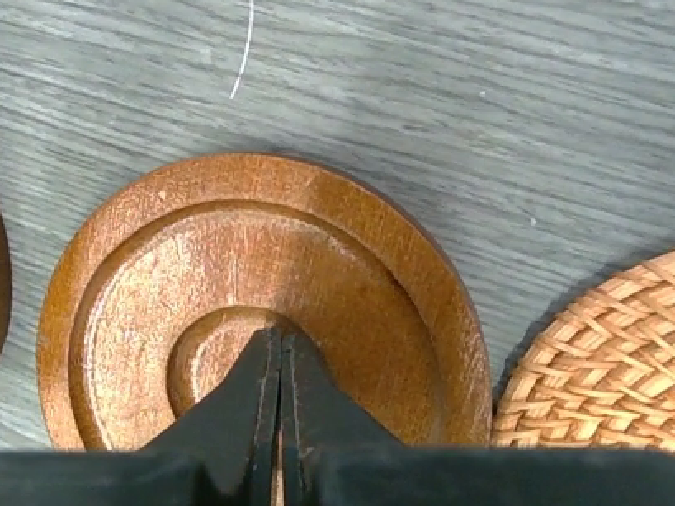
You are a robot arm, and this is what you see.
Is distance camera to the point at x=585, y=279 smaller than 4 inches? No
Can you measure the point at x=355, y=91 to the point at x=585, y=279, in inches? 2.5 inches
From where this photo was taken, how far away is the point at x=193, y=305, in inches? 5.8 inches
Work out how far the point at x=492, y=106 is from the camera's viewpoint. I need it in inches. 5.4 inches
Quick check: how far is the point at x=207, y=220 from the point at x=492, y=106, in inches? 2.6 inches
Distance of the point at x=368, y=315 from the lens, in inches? 5.6 inches
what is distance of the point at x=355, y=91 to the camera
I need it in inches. 5.6 inches
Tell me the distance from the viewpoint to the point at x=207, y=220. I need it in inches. 5.7 inches
